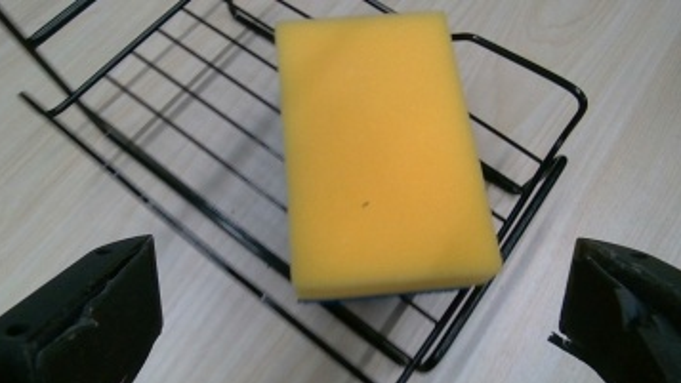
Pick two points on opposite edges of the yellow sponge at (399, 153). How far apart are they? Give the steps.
True size ≈ 6.9 cm
Opposite edges: (287, 162), (476, 147)
Apparent size = √((476 − 287)² + (162 − 147)²) = 190 px
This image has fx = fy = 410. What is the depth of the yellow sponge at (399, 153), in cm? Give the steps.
Distance from the camera = focal length × true size / apparent size = 410 × 6.9 / 190 = 14.9 cm
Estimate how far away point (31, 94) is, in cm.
23.3
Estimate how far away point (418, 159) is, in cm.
15.0
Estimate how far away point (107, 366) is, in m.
0.070
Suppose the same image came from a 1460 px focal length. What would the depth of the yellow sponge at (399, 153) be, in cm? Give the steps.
Distance from the camera = focal length × true size / apparent size = 1460 × 6.9 / 190 = 53.0 cm
